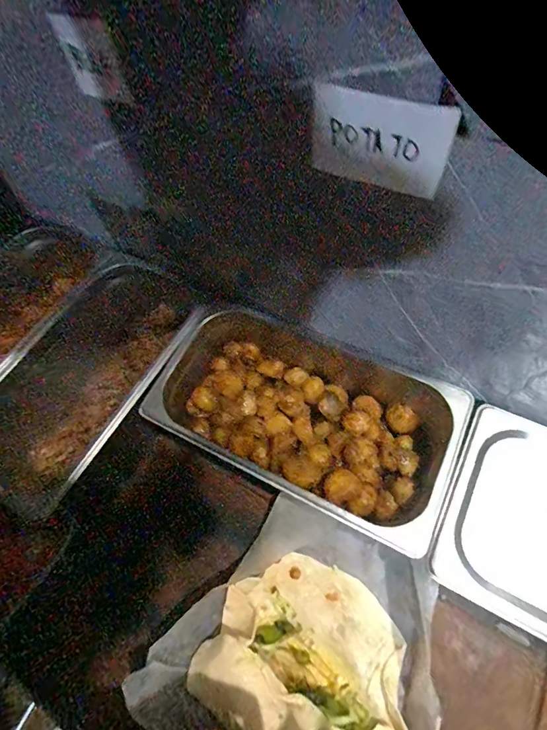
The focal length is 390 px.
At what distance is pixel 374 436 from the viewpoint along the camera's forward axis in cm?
45.8

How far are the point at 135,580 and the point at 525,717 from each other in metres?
0.410

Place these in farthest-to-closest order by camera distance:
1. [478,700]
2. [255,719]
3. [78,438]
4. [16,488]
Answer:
[78,438]
[16,488]
[478,700]
[255,719]

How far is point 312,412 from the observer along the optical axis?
478mm

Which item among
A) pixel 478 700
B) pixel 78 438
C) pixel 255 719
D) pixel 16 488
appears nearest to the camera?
pixel 255 719

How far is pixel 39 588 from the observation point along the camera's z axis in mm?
421

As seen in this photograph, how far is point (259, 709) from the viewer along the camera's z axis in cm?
33.6

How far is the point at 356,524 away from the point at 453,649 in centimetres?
18.3

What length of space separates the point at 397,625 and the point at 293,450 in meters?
0.206

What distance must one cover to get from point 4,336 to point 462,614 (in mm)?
706

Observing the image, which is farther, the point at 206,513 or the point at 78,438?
the point at 78,438

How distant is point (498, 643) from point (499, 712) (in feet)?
0.180

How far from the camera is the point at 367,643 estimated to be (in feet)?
1.275

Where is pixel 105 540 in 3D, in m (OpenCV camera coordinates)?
(-0.198, 0.207, 0.455)

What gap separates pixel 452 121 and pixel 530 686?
48.9 centimetres

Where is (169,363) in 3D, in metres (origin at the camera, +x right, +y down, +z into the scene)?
(-0.122, -0.002, 0.452)

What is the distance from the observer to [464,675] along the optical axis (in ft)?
1.268

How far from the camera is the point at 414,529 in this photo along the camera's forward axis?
13.91 inches

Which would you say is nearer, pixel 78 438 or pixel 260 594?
pixel 260 594

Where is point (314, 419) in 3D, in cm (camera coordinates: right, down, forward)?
(5.1, 6.8, 47.9)

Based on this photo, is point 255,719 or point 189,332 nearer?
point 255,719

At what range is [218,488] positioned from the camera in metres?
0.476

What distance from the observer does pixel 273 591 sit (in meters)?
0.420
